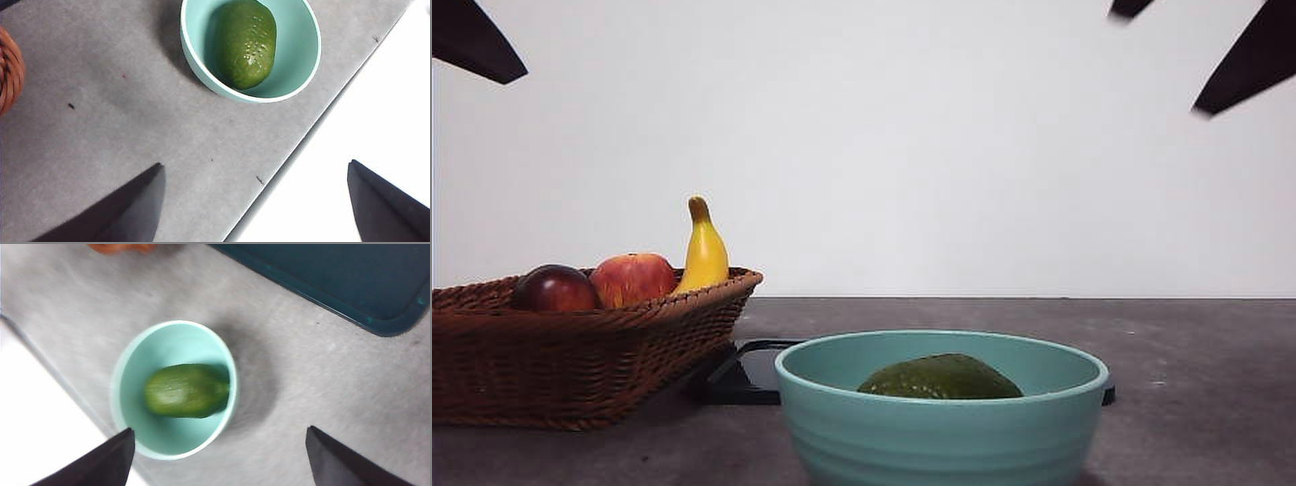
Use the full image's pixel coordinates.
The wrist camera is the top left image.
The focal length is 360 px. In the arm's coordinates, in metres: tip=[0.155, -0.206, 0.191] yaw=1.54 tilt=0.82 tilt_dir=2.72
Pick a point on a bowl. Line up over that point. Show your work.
Bowl: at (296, 46)
Going straight down, the gripper lands at: (174, 205)
Gap right in the image ≈ 0.090 m
Gap up in the image ≈ 0.135 m
Image right, in the arm's axes = (cos(yaw), sin(yaw)) = (cos(1.54), sin(1.54)) = (0.031, 1.000)
Image up, in the arm's axes = (-sin(yaw), cos(yaw)) = (-1.000, 0.031)
Move = gap right · image right + gap up · image up = 0.090 · (0.031, 1.000) + 0.135 · (-1.000, 0.031) = (-0.132, 0.094) m
Goal = tip + move = (0.155, -0.206) + (-0.132, 0.094) = (0.023, -0.112) m
Length of the move = √((-0.132)² + 0.094²) = 0.162 m
Already lined up (within 0.02 m)? 0.162 ≥ 0.02, so no
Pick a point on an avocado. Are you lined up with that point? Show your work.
Avocado: at (245, 43)
Going straight down, the gripper lands at: (174, 205)
Gap right in the image ≈ 0.037 m
Gap up in the image ≈ 0.119 m
Image right, in the arm's axes = (cos(yaw), sin(yaw)) = (cos(1.54), sin(1.54)) = (0.031, 1.000)
Image up, in the arm's axes = (-sin(yaw), cos(yaw)) = (-1.000, 0.031)
Move = gap right · image right + gap up · image up = 0.037 · (0.031, 1.000) + 0.119 · (-1.000, 0.031) = (-0.118, 0.041) m
Goal = tip + move = (0.155, -0.206) + (-0.118, 0.041) = (0.037, -0.165) m
Length of the move = √((-0.118)² + 0.041²) = 0.125 m
Lined up (within 0.02 m)? 0.125 ≥ 0.02, so no
